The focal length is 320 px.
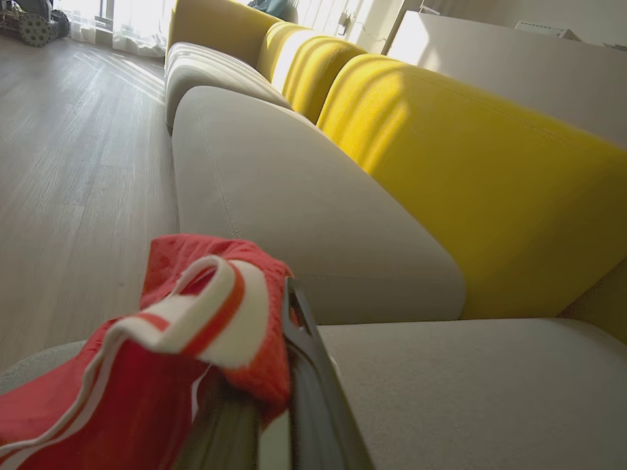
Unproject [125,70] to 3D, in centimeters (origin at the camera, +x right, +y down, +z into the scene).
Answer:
(-144.7, -128.1, 233.0)

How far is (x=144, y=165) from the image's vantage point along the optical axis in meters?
1.269

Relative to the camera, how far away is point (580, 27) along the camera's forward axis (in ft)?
4.295

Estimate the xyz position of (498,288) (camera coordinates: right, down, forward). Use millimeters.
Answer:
(384, 113, 732)

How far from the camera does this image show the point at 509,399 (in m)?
0.418

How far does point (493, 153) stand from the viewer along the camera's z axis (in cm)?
80.2

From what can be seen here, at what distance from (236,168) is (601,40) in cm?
143.0

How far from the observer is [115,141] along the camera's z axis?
135.8 centimetres

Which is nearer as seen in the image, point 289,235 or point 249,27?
point 289,235

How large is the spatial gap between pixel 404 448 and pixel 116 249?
84.9cm

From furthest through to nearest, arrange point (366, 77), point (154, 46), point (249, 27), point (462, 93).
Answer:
point (154, 46)
point (249, 27)
point (366, 77)
point (462, 93)

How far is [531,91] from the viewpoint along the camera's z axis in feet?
3.574

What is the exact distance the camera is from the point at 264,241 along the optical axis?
51.7 centimetres

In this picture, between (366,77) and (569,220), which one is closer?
(569,220)

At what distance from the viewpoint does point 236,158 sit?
74.5 centimetres

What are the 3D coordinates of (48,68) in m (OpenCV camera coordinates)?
(-1.652, -1.045, 1.801)

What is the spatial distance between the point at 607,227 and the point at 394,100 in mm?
683

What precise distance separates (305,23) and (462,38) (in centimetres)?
164.9

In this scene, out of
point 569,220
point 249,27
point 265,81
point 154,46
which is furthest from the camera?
point 154,46

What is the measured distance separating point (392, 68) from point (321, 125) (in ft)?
1.307

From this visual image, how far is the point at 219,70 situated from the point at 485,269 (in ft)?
4.836

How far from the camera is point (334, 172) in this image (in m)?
0.874

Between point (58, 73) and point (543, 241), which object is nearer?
point (543, 241)
